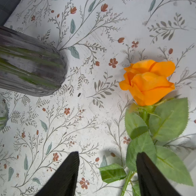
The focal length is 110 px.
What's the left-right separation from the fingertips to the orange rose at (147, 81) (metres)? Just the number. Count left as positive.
-0.042
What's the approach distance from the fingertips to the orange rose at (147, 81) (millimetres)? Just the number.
67
